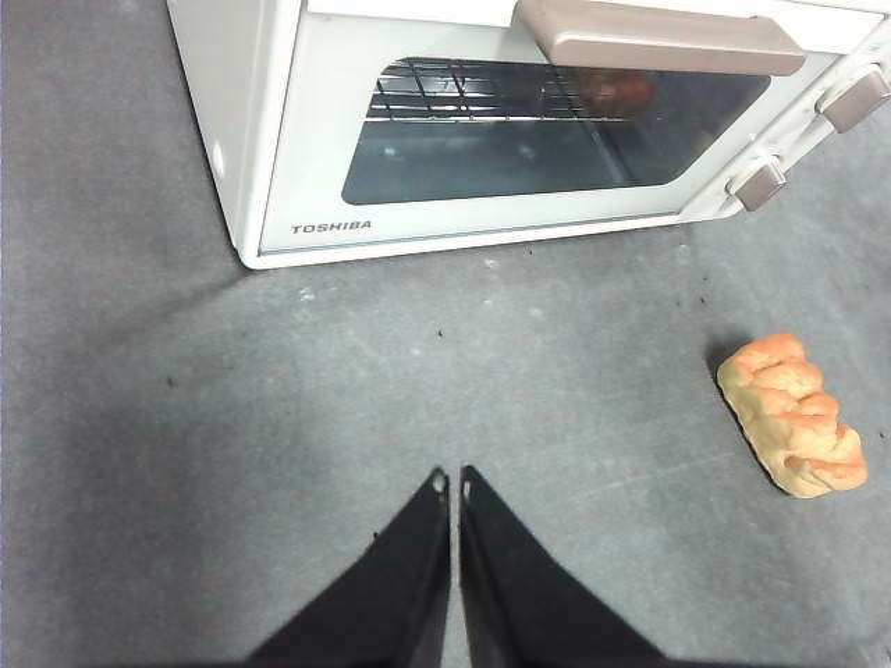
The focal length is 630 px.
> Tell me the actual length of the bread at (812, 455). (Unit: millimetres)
Judging from the image, the bread at (812, 455) is about 101 millimetres long.
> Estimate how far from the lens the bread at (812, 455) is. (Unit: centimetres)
The bread at (812, 455) has a depth from the camera of 38.1 centimetres.
